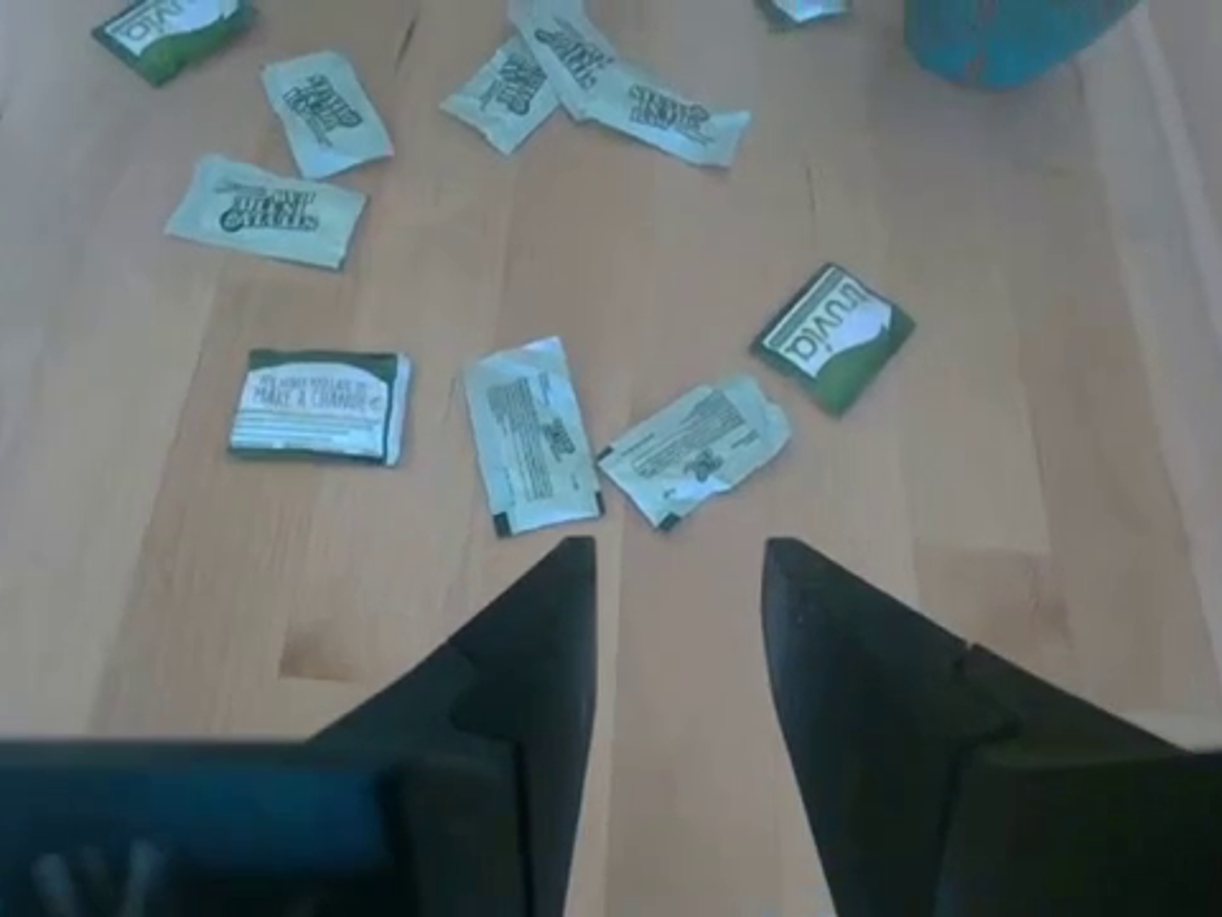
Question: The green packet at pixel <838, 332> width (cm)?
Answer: 4.0

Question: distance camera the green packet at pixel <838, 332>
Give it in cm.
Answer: 29.3

